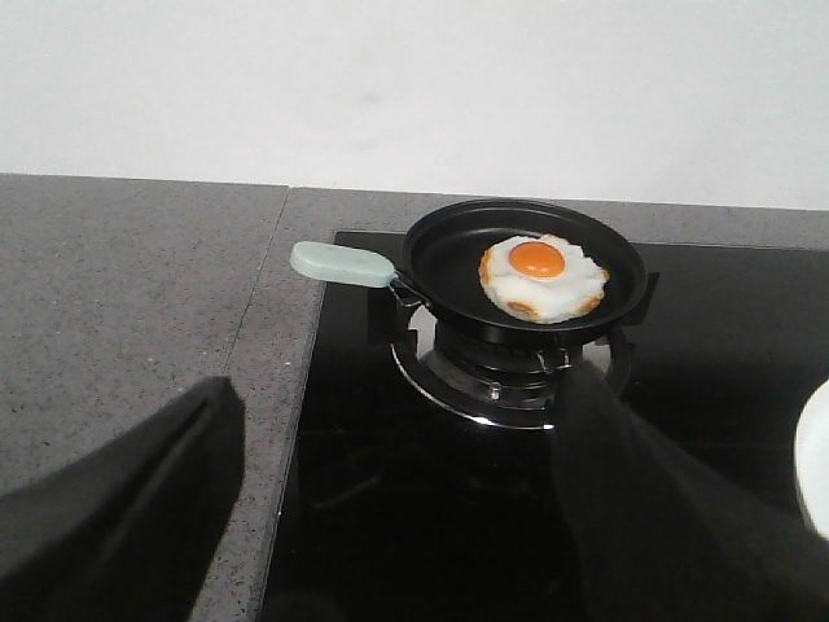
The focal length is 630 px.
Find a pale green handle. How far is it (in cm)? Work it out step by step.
Pixel: (324, 262)
Endpoints: (290, 256), (395, 273)
Apparent size = sqrt((395 - 290)^2 + (273 - 256)^2) = 106 px
Physical size ≈ 6.4 cm
Depth = focal length * physical size / apparent size = 630 * 6.4 / 106 = 38.0 cm
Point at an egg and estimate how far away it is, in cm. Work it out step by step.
Pixel: (539, 279)
Endpoints: (481, 259), (602, 297)
Apparent size = sqrt((602 - 481)^2 + (297 - 259)^2) = 127 px
Physical size ≈ 8.8 cm
Depth = focal length * physical size / apparent size = 630 * 8.8 / 127 = 43.7 cm
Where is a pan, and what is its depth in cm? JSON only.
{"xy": [444, 245], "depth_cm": 47.9}
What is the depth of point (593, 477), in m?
0.10
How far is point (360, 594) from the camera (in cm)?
32.2
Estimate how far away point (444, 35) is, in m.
0.62
